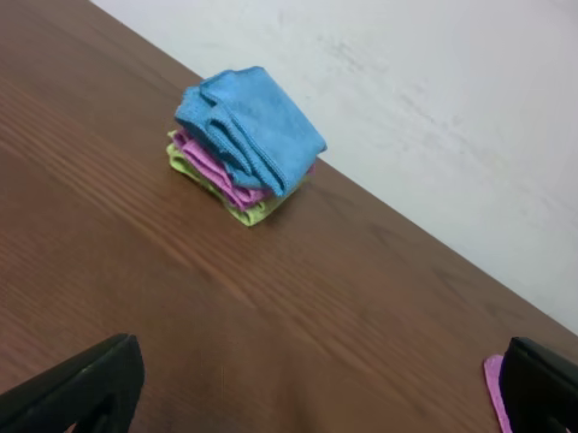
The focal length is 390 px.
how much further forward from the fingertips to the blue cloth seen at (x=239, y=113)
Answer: around 29.1cm
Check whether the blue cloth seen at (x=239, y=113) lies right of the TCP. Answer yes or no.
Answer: no
